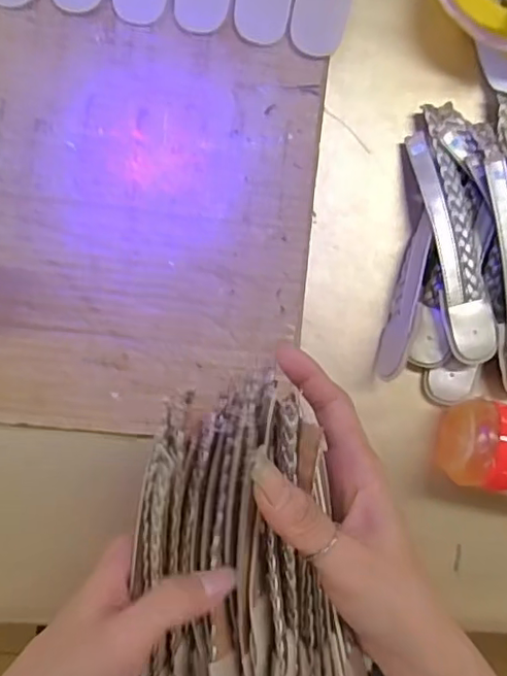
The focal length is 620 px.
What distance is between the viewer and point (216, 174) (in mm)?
371

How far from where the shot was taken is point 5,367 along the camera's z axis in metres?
0.353

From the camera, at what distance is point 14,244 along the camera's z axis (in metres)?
0.357

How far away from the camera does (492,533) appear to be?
0.384 meters

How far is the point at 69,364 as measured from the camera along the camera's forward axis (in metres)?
0.359

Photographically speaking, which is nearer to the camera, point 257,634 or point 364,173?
point 257,634

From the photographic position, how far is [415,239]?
380mm

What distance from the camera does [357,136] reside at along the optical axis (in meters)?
0.388

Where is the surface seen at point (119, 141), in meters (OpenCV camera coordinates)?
(-0.079, -0.114, 0.365)

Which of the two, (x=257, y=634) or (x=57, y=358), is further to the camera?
(x=57, y=358)

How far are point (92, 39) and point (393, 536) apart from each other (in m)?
0.318

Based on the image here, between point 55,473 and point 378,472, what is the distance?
7.44 inches

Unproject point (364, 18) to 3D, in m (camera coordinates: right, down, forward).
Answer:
(0.067, -0.195, 0.390)

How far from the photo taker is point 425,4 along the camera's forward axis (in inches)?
15.69

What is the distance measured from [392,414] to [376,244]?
10.6 cm

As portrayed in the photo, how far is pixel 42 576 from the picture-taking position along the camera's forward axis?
1.169 ft

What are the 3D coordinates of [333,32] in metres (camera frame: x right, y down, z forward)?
(0.047, -0.182, 0.380)

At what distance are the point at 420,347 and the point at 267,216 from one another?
0.399 ft

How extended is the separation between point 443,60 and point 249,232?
0.545 ft

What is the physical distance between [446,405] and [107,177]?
0.244 metres

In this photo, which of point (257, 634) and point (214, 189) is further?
point (214, 189)
